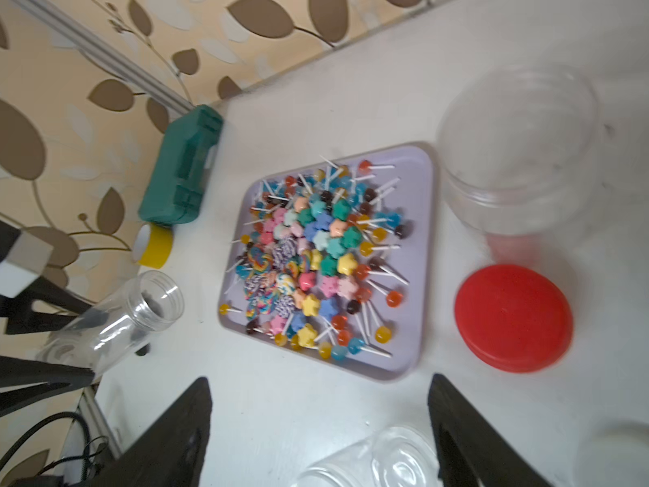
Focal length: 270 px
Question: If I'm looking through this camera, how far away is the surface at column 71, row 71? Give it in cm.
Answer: 58.1

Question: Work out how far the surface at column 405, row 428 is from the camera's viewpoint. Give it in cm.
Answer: 22.6

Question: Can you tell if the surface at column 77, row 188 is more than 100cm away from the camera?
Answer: nope

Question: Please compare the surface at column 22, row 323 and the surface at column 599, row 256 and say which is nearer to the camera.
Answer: surface at column 599, row 256

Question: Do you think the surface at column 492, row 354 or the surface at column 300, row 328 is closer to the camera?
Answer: surface at column 492, row 354

